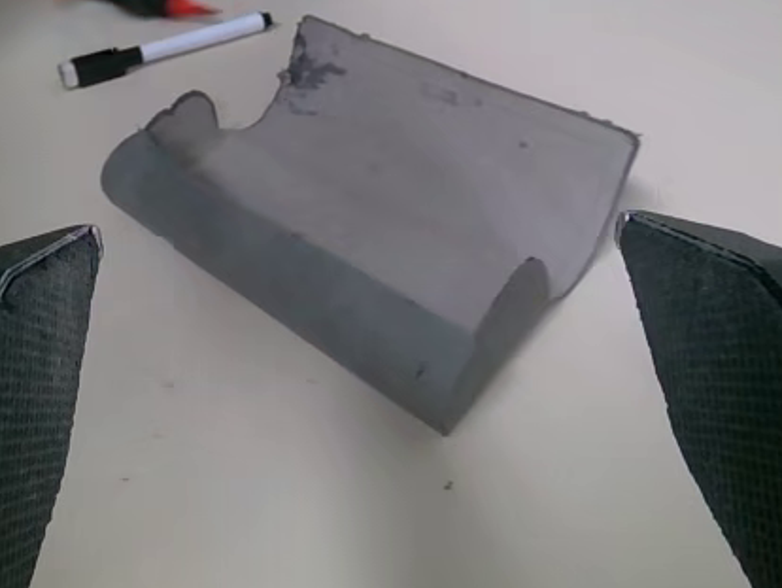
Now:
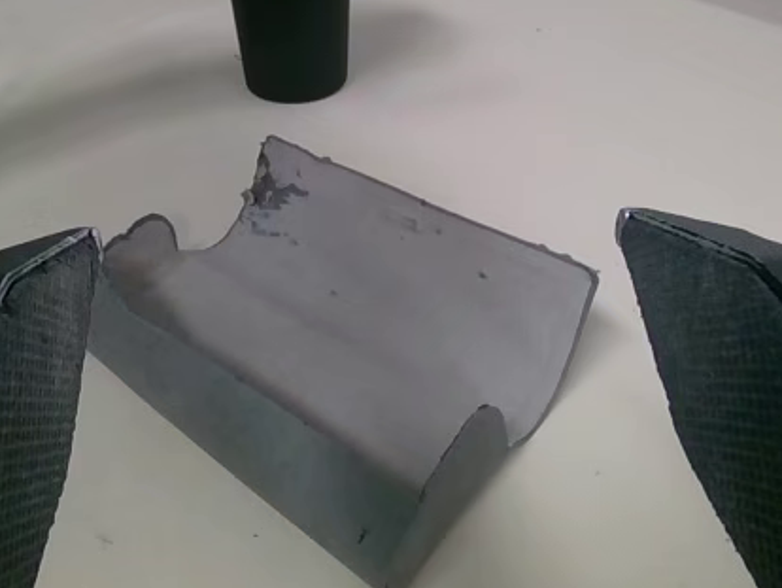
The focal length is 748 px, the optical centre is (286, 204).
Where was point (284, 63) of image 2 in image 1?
out of view
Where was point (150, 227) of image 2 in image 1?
[192, 104]
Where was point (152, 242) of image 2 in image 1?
[194, 119]
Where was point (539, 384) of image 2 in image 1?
[577, 245]
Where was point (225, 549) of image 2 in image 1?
[284, 392]
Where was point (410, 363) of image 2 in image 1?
[452, 228]
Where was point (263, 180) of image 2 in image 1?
[300, 60]
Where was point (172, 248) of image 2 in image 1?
[213, 126]
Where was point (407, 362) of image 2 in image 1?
[448, 226]
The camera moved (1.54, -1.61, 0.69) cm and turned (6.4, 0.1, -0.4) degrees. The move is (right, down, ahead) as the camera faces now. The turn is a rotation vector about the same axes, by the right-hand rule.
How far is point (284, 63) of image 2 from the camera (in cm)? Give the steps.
Same point in image 1: out of view, so can't triangulate
Estimated depth ≈ 40.0 cm
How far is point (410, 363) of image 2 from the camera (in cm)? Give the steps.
Same point in image 1: (452, 228)
Lens distortion: small
With the camera's turn undone = (452, 228) rotated by (-6.4, -0.1, 0.4) degrees = (452, 313)
Parallax in y = 313 - 363 = -50 px
Pixels from centre = 313 - 204 = 109 px
Depth = (focal length · move down - pixels from centre · move ahead) / parallax = (748 · (-1.61) - 109 · 0.69) / (-50) = (-1204.28 - 75.21) / (-50) = -1279.49 / (-50) = 25.6 cm
